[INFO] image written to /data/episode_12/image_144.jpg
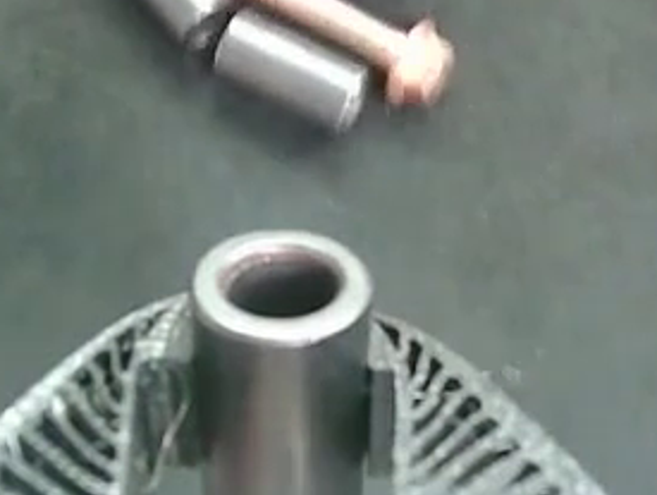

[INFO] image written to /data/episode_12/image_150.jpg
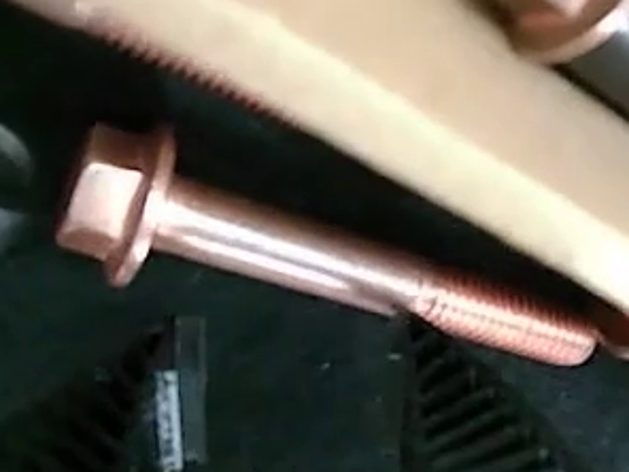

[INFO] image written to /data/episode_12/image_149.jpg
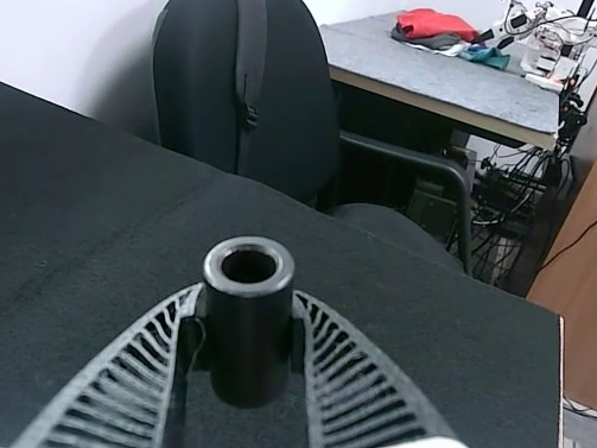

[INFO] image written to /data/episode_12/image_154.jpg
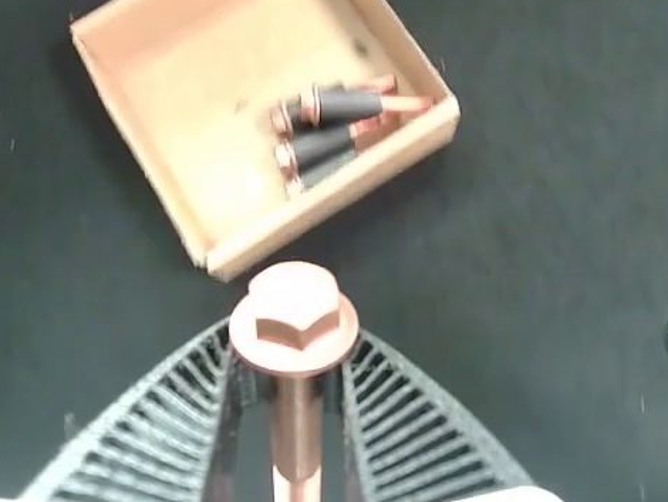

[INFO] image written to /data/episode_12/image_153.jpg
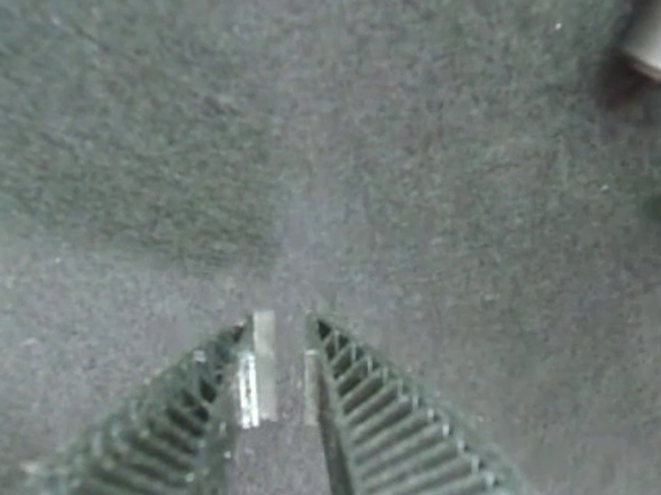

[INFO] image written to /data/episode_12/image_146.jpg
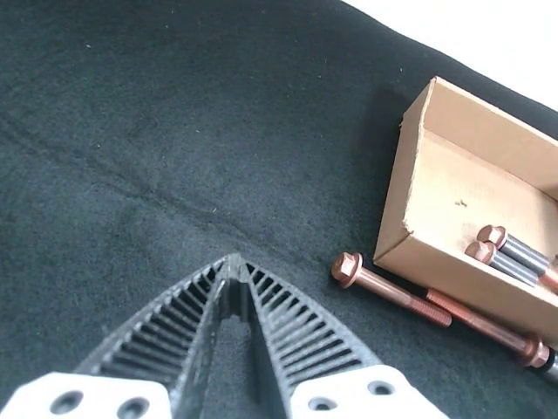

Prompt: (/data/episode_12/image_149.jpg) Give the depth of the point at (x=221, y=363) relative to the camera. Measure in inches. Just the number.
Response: 4.8

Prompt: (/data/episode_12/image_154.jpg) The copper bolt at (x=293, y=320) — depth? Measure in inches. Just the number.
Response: 4.3

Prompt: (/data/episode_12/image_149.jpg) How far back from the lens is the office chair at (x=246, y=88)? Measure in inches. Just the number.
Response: 36.4

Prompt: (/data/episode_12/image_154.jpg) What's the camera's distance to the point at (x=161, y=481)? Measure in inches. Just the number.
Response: 3.3

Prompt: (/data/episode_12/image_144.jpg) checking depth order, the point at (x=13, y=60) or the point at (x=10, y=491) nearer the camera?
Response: point at (x=10, y=491)

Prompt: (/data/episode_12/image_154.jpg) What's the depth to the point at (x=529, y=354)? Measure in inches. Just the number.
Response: 13.3

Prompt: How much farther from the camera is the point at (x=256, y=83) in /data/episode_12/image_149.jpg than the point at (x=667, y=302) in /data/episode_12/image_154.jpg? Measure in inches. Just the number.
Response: 24.3

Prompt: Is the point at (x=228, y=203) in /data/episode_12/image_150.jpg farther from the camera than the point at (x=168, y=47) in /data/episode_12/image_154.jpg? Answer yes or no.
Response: No.

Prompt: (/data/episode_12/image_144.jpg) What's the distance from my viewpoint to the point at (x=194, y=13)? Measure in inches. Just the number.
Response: 10.2

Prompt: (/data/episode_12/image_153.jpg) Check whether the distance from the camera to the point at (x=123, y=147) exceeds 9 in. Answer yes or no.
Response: No.

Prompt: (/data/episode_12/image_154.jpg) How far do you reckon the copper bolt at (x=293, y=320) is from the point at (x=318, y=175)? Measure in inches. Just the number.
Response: 10.1

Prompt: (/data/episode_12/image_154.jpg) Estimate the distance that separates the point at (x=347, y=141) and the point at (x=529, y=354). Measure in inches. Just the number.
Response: 6.0

